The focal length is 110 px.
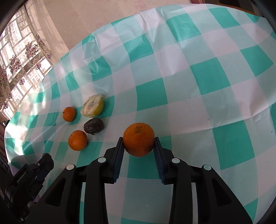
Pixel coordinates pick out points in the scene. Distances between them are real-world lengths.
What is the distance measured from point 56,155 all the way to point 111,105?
0.681 feet

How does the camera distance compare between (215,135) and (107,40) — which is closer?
(215,135)

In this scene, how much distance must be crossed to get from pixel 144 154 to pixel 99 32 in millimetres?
273

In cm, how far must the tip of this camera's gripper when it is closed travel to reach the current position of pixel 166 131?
4.0

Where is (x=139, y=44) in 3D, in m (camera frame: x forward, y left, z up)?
(0.196, -0.002, 0.154)

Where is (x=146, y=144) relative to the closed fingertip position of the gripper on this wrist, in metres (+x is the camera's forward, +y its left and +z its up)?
(-0.025, -0.006, 0.005)

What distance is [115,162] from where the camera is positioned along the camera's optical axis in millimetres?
78

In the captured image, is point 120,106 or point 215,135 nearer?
point 215,135

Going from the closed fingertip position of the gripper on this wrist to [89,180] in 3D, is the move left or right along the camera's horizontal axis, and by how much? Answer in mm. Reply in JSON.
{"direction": "left", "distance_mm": 34}

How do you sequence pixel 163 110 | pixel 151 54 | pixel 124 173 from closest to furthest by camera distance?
pixel 124 173
pixel 163 110
pixel 151 54

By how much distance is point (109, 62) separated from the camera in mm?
232

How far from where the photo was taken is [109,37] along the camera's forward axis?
0.638ft

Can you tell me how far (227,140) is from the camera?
94mm

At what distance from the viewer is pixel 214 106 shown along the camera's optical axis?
12.6cm

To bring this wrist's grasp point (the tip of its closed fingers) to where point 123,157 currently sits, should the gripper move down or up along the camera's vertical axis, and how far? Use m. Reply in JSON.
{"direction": "down", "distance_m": 0.025}

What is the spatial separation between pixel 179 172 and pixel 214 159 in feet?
0.22

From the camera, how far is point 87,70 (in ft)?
0.80

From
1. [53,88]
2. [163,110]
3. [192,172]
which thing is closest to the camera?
[192,172]

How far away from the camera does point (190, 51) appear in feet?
0.50

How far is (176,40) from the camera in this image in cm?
16.0

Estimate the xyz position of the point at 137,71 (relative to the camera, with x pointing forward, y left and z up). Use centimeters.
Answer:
(20.9, 0.2, 8.9)

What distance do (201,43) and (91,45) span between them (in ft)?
0.82

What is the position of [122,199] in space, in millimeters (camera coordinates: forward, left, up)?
(99, 21, -106)

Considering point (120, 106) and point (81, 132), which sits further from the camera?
point (120, 106)

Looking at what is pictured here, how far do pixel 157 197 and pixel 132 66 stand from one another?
234 millimetres

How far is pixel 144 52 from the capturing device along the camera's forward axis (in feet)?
0.66

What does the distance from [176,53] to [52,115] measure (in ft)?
1.33
